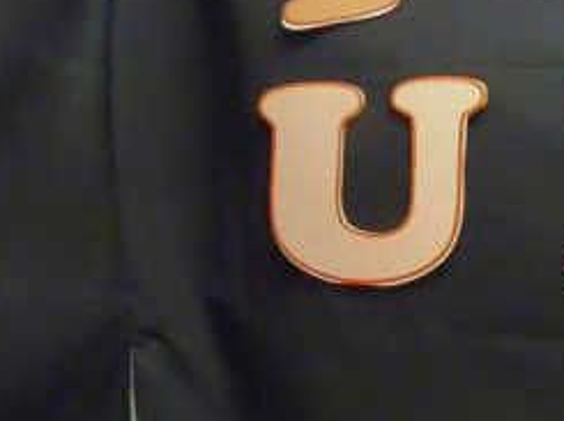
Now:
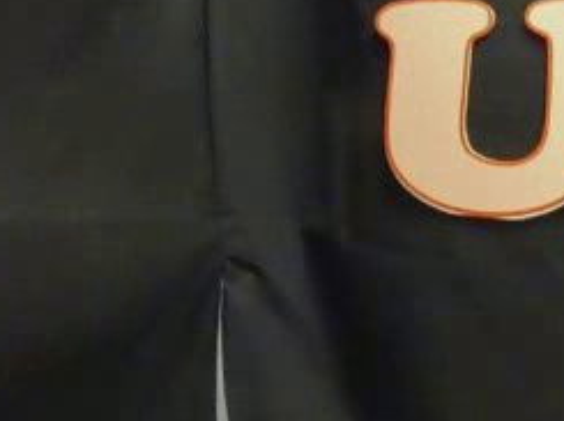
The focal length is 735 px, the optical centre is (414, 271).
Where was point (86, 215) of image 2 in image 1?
[3, 292]
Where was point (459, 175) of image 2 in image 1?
[336, 247]
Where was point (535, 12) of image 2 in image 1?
[399, 93]
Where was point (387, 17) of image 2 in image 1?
[269, 102]
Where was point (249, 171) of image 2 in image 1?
[151, 244]
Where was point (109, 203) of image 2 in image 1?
[23, 280]
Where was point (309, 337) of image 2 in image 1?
[213, 394]
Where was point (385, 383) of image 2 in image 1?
out of view
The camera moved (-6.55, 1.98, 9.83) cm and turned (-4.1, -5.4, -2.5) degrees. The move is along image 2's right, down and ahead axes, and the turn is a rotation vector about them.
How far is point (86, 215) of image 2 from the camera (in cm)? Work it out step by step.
Match in image 1: (3, 292)
Lens distortion: too large to triangulate
Depth by eye ≈ 76.2 cm
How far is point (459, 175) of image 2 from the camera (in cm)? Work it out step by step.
Match in image 1: (336, 247)
Lens distortion: too large to triangulate
Depth by eye ≈ 93.2 cm
